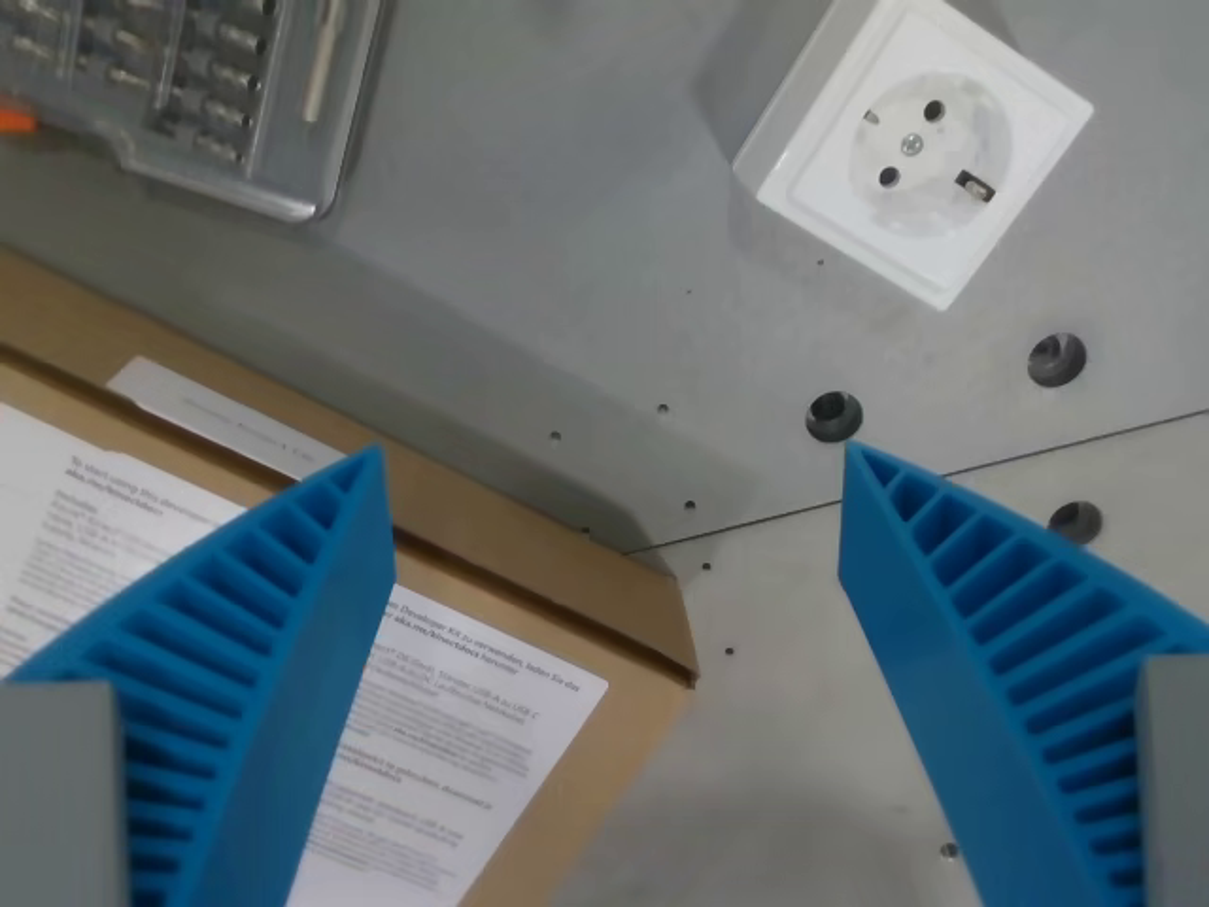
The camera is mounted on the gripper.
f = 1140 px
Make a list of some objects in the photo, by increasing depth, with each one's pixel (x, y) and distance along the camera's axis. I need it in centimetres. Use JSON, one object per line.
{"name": "white power socket", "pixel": [903, 136], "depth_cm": 29.9}
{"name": "screwdriver bit set", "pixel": [252, 104], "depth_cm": 31.4}
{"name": "brown cardboard box", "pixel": [465, 547], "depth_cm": 33.3}

